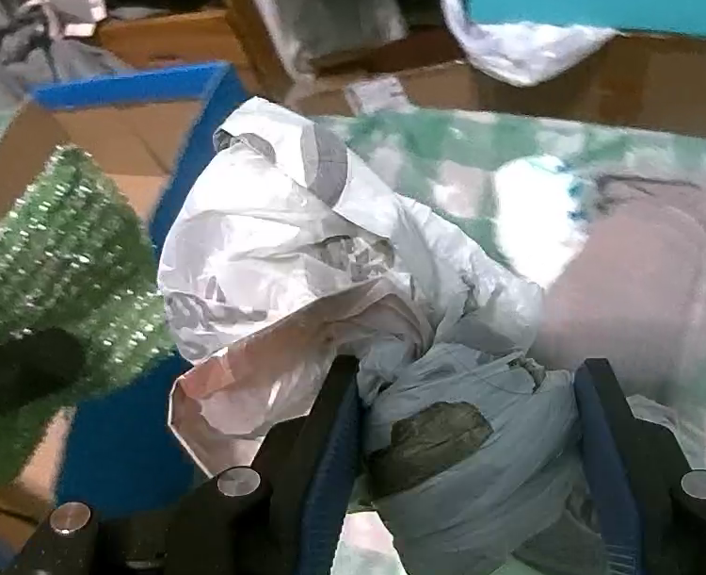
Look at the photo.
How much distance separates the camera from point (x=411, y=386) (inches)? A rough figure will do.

4 inches.

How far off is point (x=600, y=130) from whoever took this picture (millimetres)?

332 millimetres.

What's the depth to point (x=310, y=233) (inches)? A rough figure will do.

4 inches.

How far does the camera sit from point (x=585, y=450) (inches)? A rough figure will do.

4 inches.

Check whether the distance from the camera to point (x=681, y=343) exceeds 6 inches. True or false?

True.

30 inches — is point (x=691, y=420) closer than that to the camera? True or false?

True.

